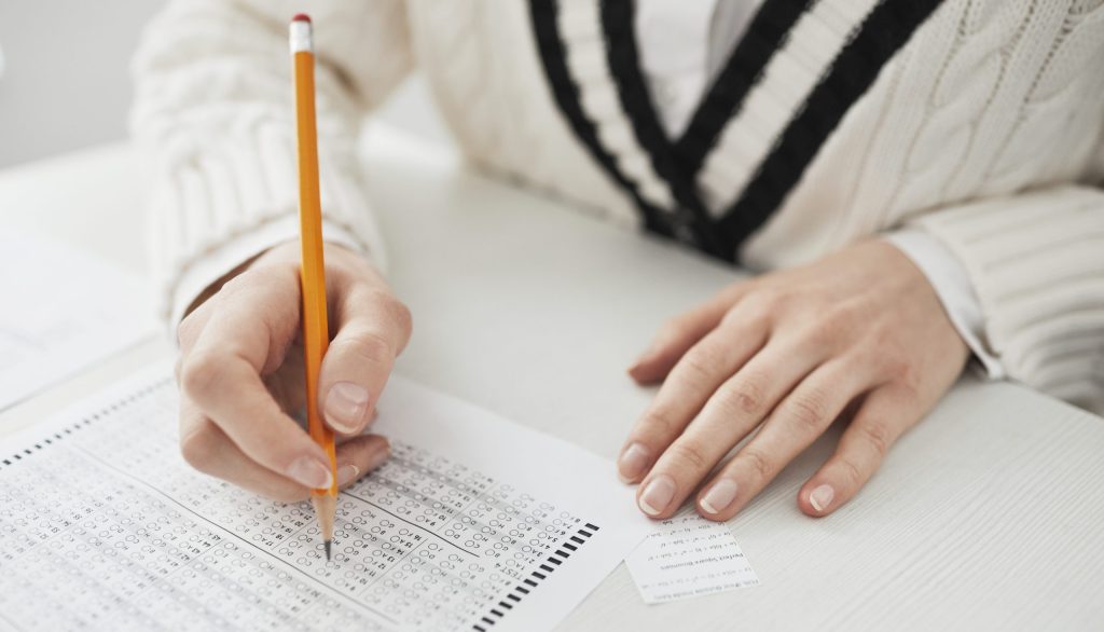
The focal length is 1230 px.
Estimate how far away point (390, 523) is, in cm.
39.8
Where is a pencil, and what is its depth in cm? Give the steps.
Pixel: (312, 265)
Endpoints: (303, 17), (329, 557)
Size in pixels = √((329 - 303)² + (557 - 17)²) = 541 px
Real size ≈ 17.8 cm
Depth = focal length · real size / size in pixels = 1230 · 17.8 / 541 = 40.5 cm
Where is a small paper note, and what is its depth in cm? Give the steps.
Pixel: (689, 560)
Endpoints: (628, 565), (745, 557)
Size in pixels = √((745 - 628)² + (565 - 557)²) = 117 px
Real size ≈ 3.7 cm
Depth = focal length · real size / size in pixels = 1230 · 3.7 / 117 = 38.9 cm
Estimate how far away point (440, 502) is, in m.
0.408
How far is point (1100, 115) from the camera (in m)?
0.497
